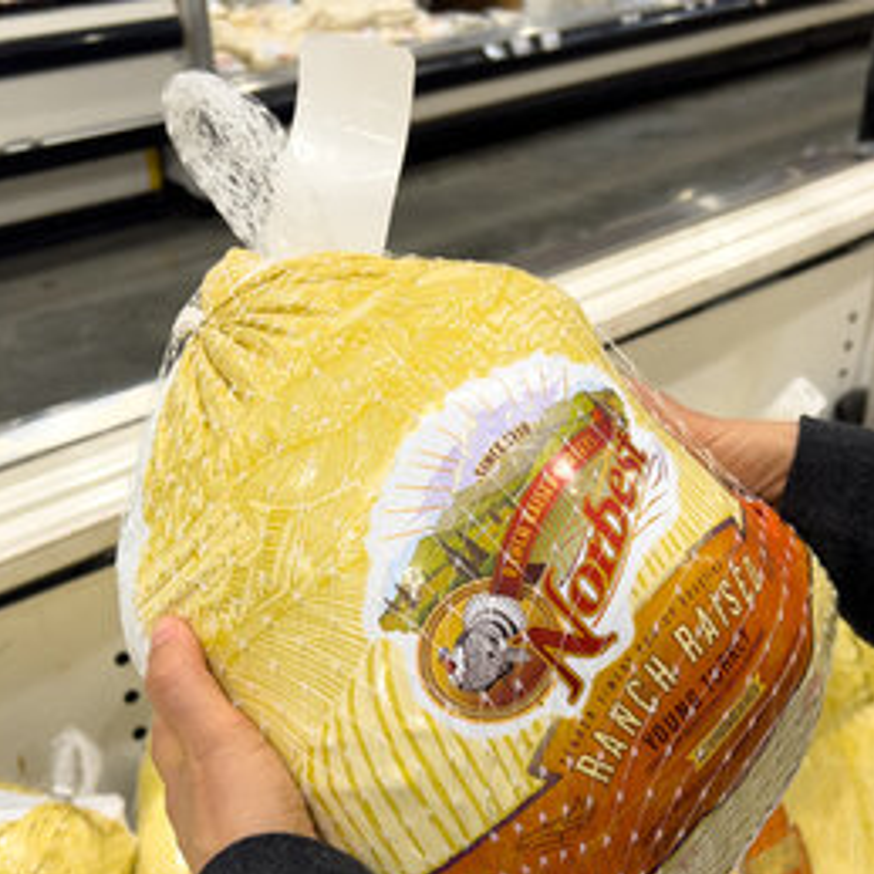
the white plastic handle tag near x=342, y=146 measured width (m) = 0.05
true distance the white plastic handle tag near x=342, y=146 to the turkey in yellow packaging near x=477, y=605 (m) = 0.25
which nearer the white plastic handle tag near x=342, y=146 vs the turkey in yellow packaging near x=477, y=605 = turkey in yellow packaging
